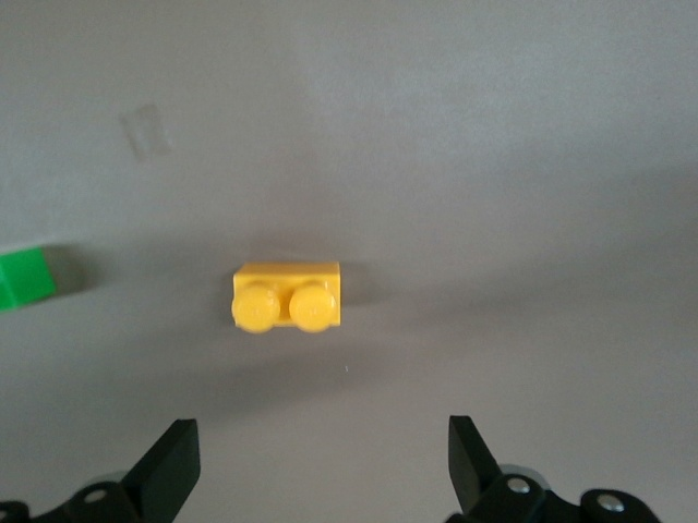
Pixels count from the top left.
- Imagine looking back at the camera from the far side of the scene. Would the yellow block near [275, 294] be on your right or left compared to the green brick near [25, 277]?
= left
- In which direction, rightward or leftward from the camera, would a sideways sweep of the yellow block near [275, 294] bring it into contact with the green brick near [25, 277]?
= leftward
